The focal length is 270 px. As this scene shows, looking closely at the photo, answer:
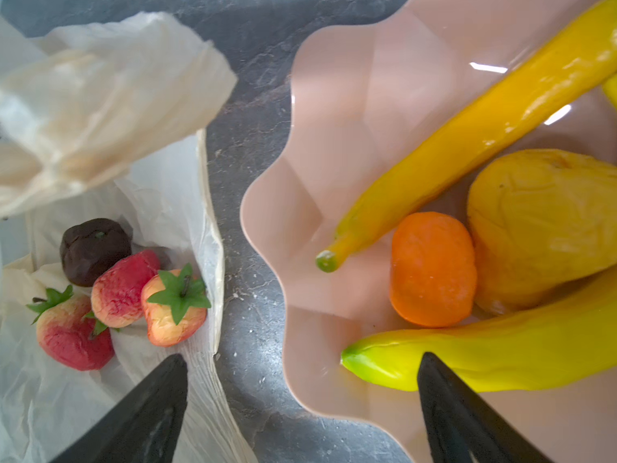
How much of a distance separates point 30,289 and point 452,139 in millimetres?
452

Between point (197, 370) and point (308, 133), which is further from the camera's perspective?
point (197, 370)

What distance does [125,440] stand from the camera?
6.4cm

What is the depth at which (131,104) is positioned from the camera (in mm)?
62

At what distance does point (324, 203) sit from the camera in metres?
0.19

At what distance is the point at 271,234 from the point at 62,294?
26.9 centimetres

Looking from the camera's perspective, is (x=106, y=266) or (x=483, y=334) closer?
(x=483, y=334)

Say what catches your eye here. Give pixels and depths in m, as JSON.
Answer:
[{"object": "tangerine", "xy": [430, 269], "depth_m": 0.142}, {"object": "yellow round fruit", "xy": [556, 225], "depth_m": 0.116}, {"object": "dark brown fruit", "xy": [94, 248], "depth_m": 0.255}]

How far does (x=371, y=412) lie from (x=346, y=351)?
32mm

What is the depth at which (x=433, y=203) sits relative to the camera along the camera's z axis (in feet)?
0.58

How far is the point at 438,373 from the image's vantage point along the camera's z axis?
0.283 feet

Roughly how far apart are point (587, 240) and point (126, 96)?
16.9cm

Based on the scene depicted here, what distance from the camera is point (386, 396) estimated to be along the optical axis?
0.16m

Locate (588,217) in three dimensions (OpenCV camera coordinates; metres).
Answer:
(0.115, -0.006, 0.114)

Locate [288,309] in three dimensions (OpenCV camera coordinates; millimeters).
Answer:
(-13, 45, 171)

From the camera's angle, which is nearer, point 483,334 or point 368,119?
point 483,334

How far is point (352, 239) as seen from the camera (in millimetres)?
156

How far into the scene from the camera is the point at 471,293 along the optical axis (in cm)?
13.8
